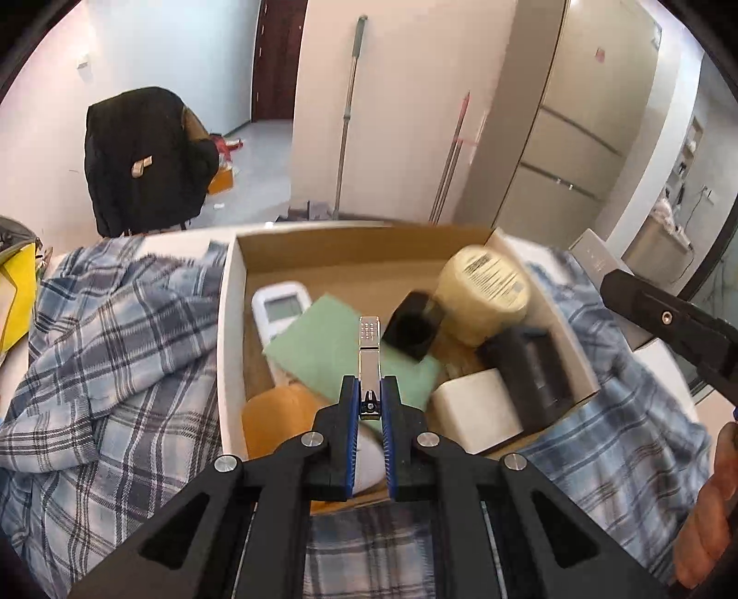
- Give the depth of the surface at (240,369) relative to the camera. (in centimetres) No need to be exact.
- I'd say 16 centimetres.
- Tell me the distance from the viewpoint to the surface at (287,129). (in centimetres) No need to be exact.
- It's about 297 centimetres away.
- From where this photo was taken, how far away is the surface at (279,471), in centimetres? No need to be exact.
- The depth is 6 centimetres.
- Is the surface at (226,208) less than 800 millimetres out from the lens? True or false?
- false
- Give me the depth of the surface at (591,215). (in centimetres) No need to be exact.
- Approximately 94 centimetres.
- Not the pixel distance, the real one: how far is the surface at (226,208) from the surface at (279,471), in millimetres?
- Approximately 1923 millimetres.
